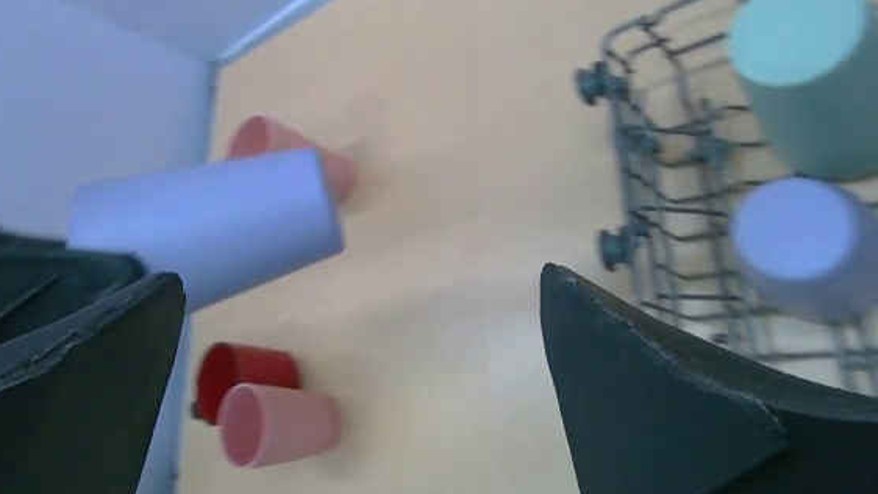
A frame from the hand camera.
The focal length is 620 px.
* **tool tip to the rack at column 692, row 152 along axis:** 0.232 m
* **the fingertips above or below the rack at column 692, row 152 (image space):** below
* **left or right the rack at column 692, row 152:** right
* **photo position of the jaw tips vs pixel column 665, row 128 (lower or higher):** lower
